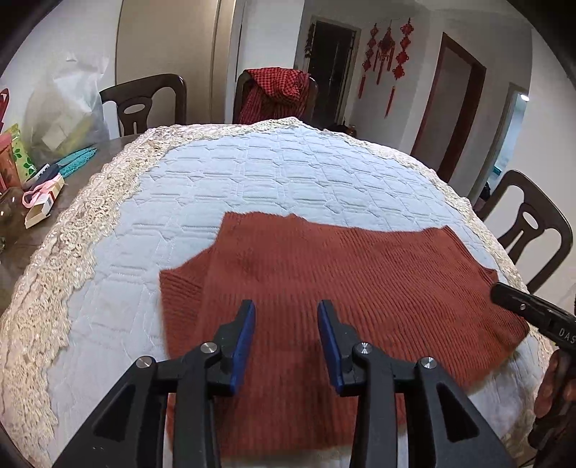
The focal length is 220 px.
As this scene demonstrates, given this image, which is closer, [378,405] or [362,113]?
[378,405]

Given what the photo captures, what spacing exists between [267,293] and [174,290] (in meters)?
0.065

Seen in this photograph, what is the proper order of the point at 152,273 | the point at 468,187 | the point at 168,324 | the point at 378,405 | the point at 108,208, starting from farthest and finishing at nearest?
1. the point at 468,187
2. the point at 108,208
3. the point at 152,273
4. the point at 168,324
5. the point at 378,405

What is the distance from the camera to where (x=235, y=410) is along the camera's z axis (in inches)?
3.60

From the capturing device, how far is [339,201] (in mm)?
283

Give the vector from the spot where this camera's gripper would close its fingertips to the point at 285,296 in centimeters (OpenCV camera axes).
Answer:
(0.1, -0.1, 2.0)

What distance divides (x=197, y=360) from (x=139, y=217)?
20.9 cm

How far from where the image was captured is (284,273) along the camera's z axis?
0.169 m

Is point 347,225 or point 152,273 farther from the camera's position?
point 347,225

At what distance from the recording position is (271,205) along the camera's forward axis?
256 mm

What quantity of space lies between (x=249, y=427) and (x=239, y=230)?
0.152 metres

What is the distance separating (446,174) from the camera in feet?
7.368

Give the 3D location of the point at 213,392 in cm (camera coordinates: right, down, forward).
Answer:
(-2.5, 5.1, 6.3)

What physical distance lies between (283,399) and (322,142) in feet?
1.585

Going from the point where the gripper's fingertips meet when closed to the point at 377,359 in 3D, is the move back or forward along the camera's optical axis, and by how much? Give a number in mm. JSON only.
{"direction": "back", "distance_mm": 61}

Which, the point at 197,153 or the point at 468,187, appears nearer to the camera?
the point at 197,153

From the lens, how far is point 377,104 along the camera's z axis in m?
2.189

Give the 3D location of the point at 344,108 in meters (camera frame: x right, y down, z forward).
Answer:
(0.930, -2.150, 2.863)

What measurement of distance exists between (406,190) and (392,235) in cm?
17.8

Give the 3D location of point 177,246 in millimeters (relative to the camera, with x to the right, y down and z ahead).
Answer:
(-100, -1, 191)

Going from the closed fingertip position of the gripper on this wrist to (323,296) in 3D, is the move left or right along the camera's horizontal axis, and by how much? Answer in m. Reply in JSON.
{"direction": "right", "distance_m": 0.028}

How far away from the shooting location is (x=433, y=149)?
85.86 inches

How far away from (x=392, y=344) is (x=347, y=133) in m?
3.294

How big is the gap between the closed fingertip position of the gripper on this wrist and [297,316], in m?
0.016

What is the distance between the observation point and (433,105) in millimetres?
1777

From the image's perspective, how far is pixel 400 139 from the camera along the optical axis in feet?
6.274

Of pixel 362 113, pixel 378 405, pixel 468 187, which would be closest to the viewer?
pixel 378 405
